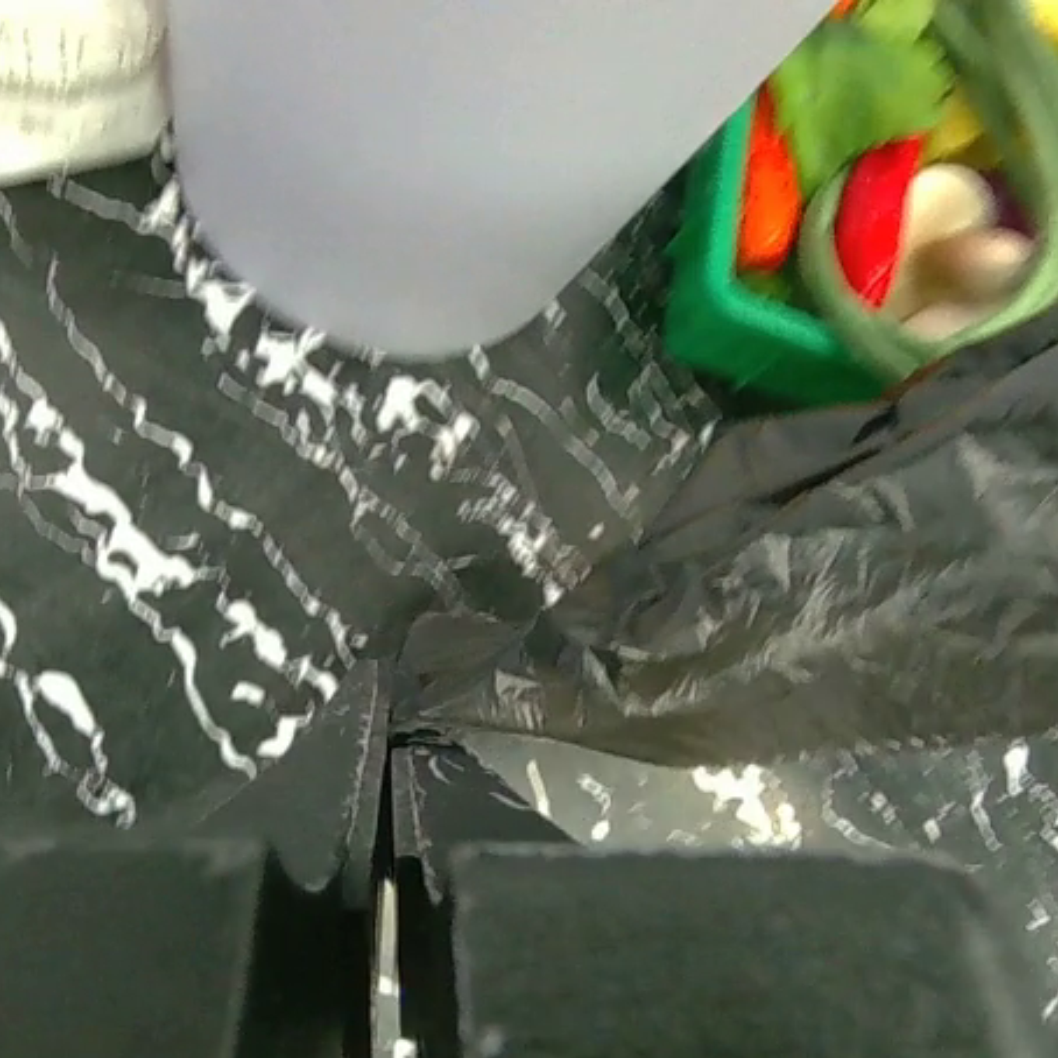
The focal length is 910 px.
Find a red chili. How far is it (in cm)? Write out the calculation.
Pixel: (870, 215)
Edge pixels: (840, 210), (902, 223)
Size in the image = sqrt((902 - 840)^2 + (223 - 210)^2) = 63 px
Actual size: about 2.7 cm
Depth = focal length * actual size / size in the image = 910 * 2.7 / 63 = 39.0 cm
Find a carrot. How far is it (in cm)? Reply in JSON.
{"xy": [772, 185], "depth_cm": 41.1}
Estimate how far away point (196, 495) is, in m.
0.356
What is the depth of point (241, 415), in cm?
37.0
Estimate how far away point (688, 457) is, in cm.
42.0
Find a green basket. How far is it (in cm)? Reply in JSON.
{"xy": [746, 339], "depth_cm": 39.1}
